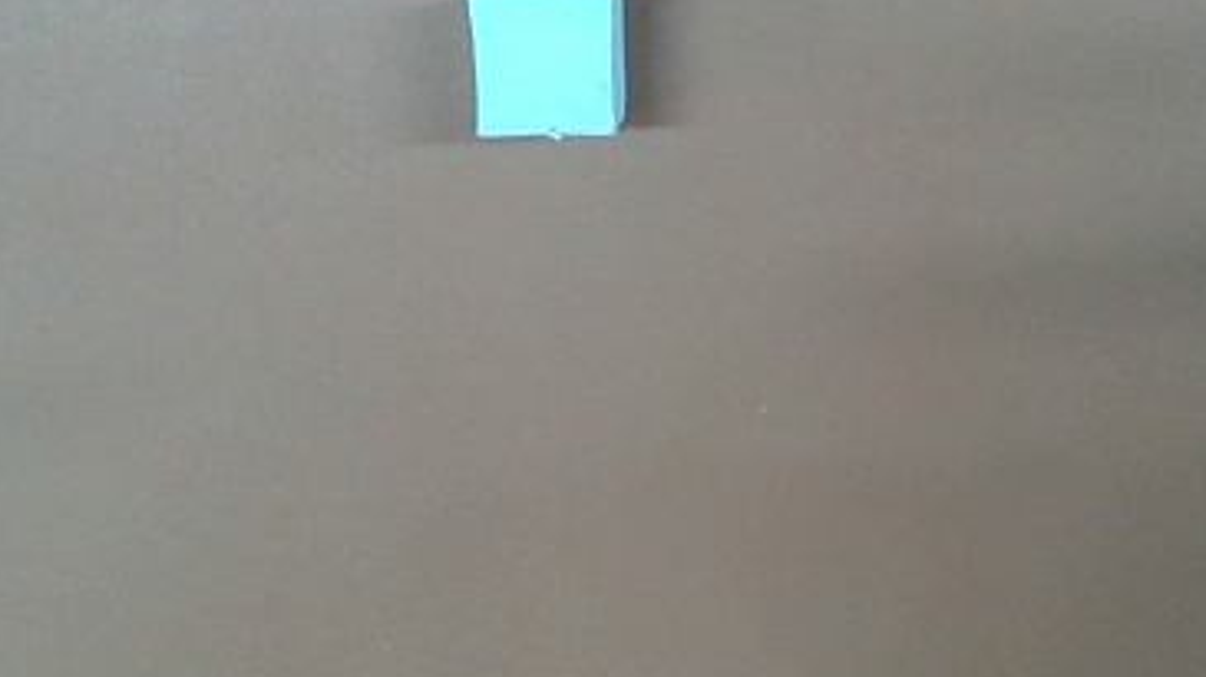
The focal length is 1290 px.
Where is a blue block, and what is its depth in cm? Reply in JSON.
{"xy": [546, 41], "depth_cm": 51.8}
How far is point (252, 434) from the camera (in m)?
0.630
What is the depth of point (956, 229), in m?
0.590
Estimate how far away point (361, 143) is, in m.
0.591
